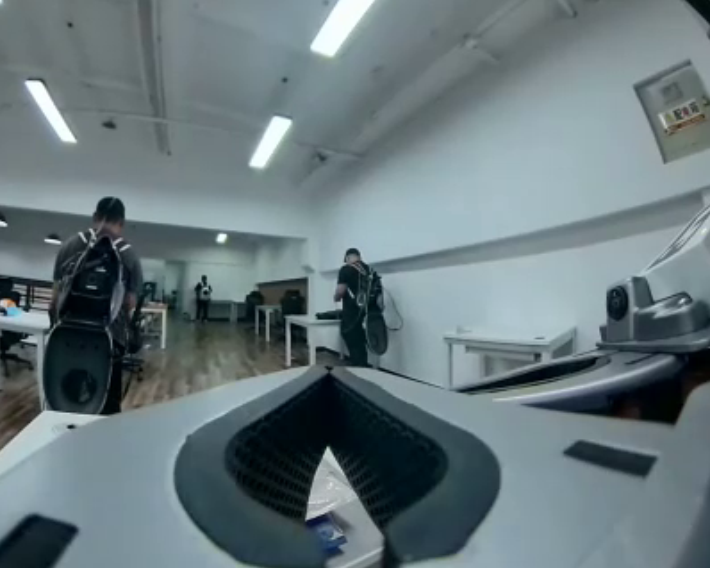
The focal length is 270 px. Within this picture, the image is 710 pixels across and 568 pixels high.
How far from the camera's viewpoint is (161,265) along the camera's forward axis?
15.043ft

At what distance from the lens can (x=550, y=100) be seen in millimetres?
1549

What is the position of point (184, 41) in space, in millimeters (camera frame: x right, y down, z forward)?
(-1635, -2295, 1644)

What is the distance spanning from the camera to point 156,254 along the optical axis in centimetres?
431.4

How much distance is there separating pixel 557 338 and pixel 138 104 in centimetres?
493.8

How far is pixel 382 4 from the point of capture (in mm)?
1518

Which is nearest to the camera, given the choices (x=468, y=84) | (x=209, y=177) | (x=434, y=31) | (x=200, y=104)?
(x=434, y=31)

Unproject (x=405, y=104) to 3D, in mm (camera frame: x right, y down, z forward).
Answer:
(610, -1960, 2571)

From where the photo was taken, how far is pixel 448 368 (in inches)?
80.05

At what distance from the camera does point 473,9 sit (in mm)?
1479

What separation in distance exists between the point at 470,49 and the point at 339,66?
1.316 metres

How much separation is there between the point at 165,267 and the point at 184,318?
1131mm

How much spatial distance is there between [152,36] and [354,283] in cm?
325.2

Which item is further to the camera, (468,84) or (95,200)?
(95,200)

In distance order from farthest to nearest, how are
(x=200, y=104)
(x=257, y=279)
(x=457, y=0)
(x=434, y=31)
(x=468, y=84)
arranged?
(x=257, y=279) → (x=200, y=104) → (x=468, y=84) → (x=434, y=31) → (x=457, y=0)

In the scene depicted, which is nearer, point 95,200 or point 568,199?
point 568,199

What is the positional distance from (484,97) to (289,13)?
6.346 feet

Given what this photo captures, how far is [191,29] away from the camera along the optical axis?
1.532 meters

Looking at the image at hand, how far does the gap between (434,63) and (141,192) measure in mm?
4379

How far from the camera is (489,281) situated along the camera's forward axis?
2.300m

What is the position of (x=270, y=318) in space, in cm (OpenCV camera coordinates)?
(-175.6, 76.3, 553.4)

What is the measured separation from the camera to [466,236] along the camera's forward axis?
2375 millimetres

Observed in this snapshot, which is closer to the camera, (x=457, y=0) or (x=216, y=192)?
(x=457, y=0)
